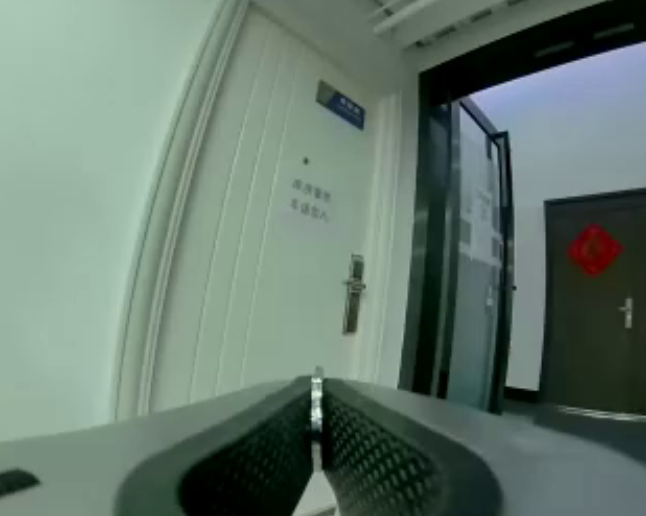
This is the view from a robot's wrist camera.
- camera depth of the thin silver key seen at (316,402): 0.10 m
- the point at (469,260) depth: 1.50 m
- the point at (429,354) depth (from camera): 1.35 m
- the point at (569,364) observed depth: 2.69 m
